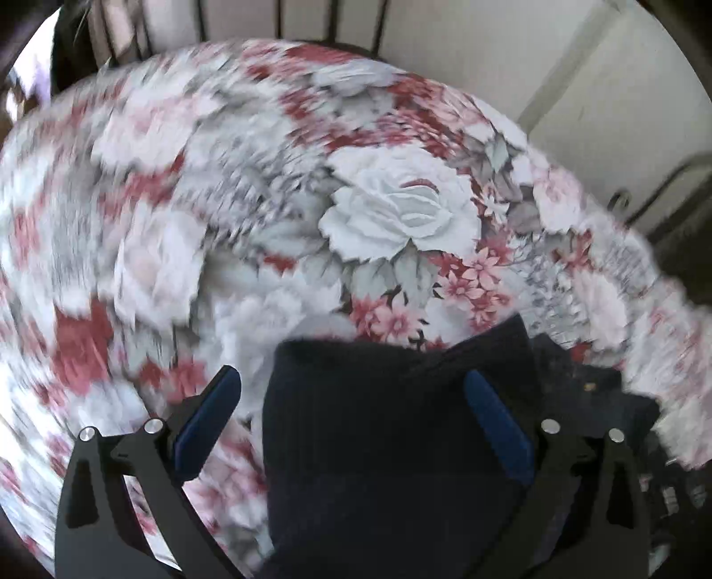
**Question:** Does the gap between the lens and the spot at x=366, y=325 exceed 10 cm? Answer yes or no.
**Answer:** Yes

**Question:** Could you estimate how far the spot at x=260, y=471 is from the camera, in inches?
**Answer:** The camera is 4.4 in from the spot at x=260, y=471.

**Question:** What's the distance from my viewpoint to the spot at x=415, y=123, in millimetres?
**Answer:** I'd estimate 165 mm.

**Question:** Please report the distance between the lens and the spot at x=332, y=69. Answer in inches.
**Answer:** About 6.2 in.

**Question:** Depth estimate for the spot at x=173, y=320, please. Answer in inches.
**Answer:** It's about 4.6 in away.

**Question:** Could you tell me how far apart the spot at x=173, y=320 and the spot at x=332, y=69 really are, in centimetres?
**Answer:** 20.4 cm

